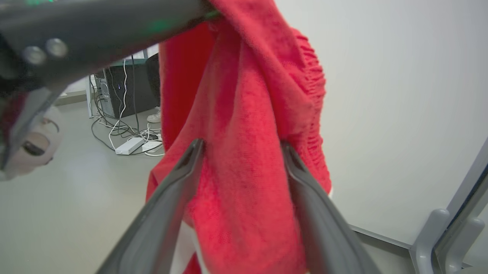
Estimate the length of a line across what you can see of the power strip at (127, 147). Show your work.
True span ≈ 18.4 cm
Opposite edges: (118, 154), (142, 138)
Span in pixels = √((142 − 118)² + (154 − 138)²) = 29 px
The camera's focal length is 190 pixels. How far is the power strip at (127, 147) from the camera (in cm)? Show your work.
Distance from the camera = focal length × true span ÷ span in pixels = 190 × 18.4 ÷ 29 = 120.6 cm
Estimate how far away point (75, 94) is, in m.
2.106
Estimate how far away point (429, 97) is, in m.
0.417
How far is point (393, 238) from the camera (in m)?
0.569
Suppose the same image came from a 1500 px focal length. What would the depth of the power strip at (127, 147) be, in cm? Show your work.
Distance from the camera = focal length × true span ÷ span in pixels = 1500 × 18.4 ÷ 29 = 951.7 cm
